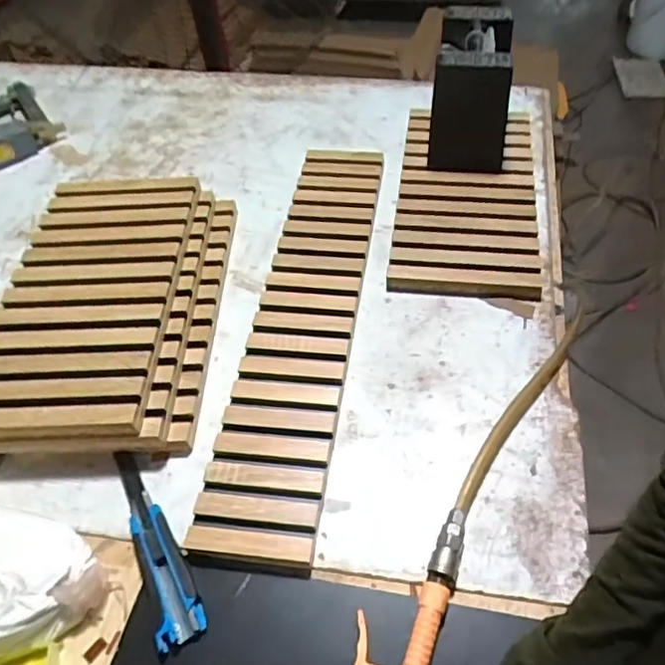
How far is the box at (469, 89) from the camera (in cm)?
81.0
